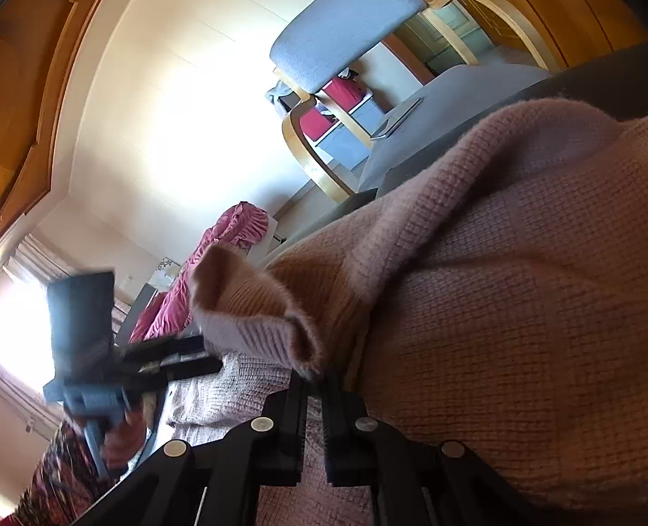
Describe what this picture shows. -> A black gripper is at a brownish-pink knitted cloth in a room, with a hand holding another dark device on the left and a grey padded chair in the background.
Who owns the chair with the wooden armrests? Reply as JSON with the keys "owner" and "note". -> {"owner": null, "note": "The photo can't show who owns the chair."}
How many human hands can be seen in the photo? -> One human hand can be seen.
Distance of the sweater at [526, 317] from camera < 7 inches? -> Yes
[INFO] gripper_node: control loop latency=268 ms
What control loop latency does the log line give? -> The log line gives a control loop latency of 268 ms.
